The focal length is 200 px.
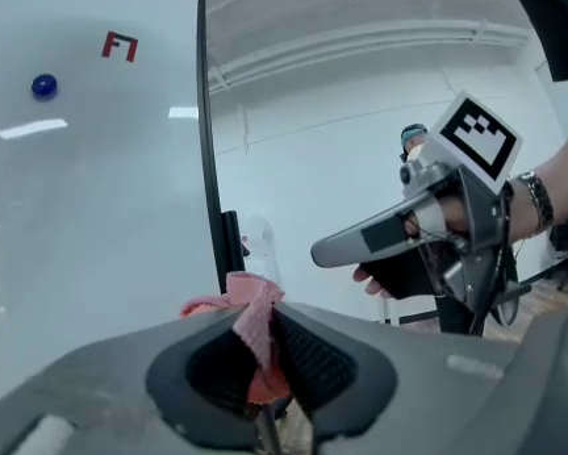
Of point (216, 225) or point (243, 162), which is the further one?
point (243, 162)

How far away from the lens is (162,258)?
0.642 feet

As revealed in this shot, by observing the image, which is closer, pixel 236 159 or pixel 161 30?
pixel 161 30

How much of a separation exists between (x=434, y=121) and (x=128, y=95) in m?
2.770

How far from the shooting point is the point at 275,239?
235.4 centimetres

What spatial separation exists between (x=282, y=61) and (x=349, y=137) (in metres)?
1.147

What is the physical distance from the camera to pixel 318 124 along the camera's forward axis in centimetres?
219.9

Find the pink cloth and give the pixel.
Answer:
(250, 301)

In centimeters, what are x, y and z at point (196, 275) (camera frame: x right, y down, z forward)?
(-10.5, 6.1, 22.8)

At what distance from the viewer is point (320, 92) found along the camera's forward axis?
2.182 m

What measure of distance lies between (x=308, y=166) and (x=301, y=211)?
0.525 m

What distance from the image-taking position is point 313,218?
7.357 feet

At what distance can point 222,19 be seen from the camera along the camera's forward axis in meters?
1.743

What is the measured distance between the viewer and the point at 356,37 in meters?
1.533

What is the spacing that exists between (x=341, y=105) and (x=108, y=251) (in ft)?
8.594

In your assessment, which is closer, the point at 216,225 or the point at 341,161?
the point at 216,225

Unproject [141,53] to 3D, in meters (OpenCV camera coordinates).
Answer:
(-0.180, -0.226, 0.161)

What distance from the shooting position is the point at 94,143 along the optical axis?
0.133m
